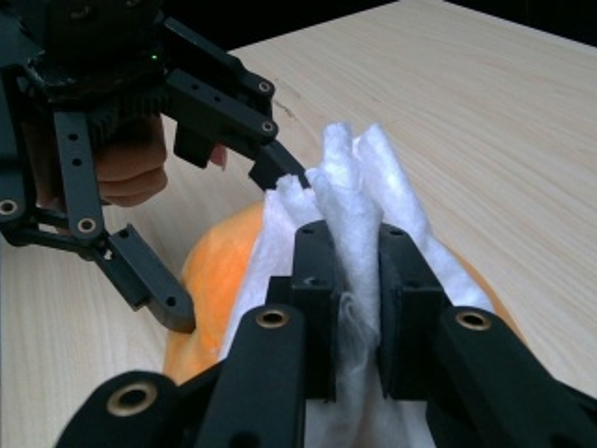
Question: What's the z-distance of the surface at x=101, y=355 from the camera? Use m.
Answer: 0.228 metres

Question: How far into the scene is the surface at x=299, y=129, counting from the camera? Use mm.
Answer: 375 millimetres

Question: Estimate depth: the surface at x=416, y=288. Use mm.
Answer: 72 millimetres

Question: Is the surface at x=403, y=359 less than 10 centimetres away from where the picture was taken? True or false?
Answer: true

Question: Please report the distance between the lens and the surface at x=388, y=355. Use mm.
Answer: 78 millimetres

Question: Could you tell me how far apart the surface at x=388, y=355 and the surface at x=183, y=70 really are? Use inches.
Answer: 6.5 inches

